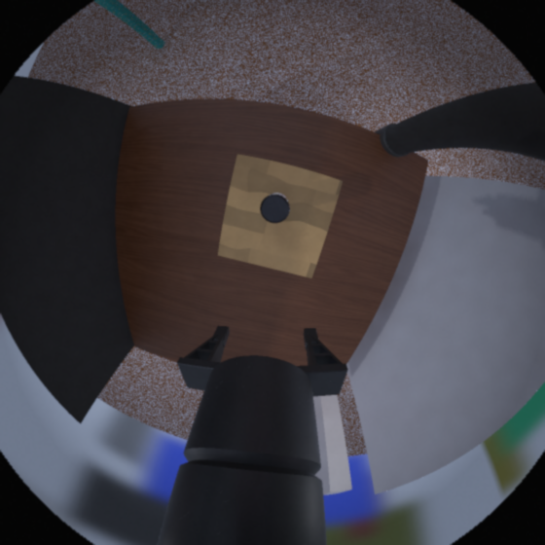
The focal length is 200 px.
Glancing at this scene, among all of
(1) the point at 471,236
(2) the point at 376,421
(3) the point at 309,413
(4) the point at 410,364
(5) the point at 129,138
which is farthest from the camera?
(2) the point at 376,421

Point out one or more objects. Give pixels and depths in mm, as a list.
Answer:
- can [274,207]: 339 mm

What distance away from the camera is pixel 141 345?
70.4 cm

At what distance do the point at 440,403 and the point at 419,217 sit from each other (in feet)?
1.997

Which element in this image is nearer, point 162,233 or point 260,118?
point 260,118

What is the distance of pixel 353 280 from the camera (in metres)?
0.533

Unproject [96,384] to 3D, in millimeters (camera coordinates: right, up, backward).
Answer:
(-632, -405, -449)

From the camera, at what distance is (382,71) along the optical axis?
67.8cm

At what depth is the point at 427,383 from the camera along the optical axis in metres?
0.386

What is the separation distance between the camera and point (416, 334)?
50.7 cm

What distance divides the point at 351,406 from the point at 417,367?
6.634ft

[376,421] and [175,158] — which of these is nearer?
[175,158]

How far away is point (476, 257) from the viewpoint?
0.321 metres

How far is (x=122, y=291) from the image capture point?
1.956ft

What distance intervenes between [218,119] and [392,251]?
22.53 inches

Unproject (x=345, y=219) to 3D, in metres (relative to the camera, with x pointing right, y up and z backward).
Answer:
(0.180, 0.132, -0.468)

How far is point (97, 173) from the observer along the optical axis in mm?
363

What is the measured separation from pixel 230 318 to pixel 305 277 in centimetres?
26.2
